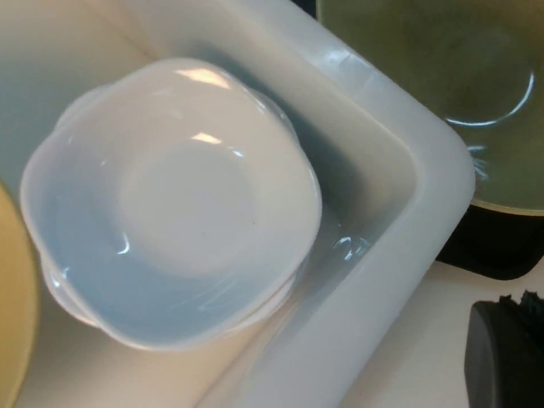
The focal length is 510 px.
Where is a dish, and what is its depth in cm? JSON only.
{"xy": [171, 216], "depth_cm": 26.2}
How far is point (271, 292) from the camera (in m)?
0.238
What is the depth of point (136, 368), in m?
0.334
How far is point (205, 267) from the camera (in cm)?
25.5
